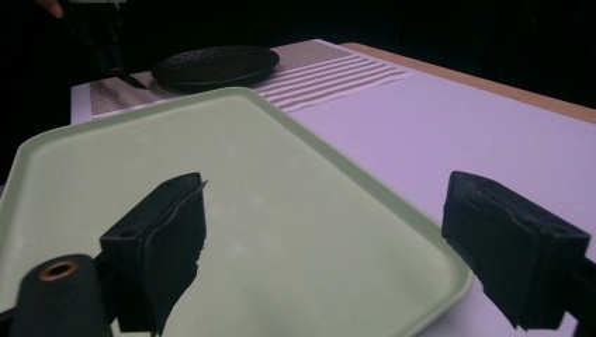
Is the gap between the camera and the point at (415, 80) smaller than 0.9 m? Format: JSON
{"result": true}
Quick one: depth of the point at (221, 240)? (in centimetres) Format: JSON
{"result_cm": 21.3}
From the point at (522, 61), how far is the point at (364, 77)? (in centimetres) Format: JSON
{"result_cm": 129.9}
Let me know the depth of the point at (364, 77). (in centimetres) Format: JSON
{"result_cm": 48.0}
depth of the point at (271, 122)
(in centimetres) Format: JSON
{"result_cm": 35.7}
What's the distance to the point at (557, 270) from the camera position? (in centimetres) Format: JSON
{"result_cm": 6.6}
